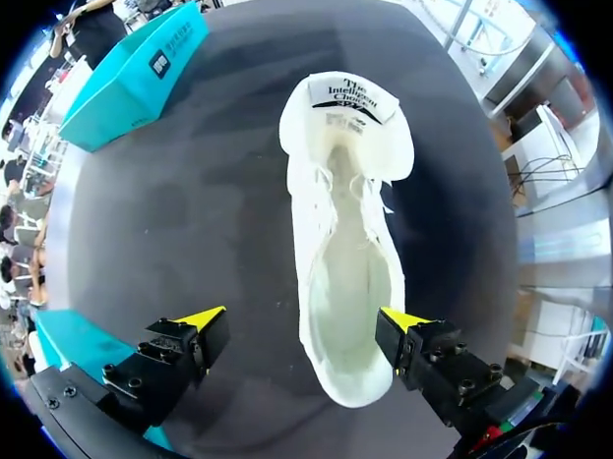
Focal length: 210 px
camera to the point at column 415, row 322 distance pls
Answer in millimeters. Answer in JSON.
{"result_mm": 77}

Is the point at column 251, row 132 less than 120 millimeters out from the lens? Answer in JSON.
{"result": false}

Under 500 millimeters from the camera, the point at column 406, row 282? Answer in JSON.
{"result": true}

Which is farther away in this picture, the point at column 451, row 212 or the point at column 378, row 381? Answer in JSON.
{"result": "point at column 451, row 212"}

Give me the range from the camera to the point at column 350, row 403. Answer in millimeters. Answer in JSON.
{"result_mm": 96}

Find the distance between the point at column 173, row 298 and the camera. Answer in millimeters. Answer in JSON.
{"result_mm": 225}

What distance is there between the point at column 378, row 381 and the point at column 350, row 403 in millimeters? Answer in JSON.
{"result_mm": 24}

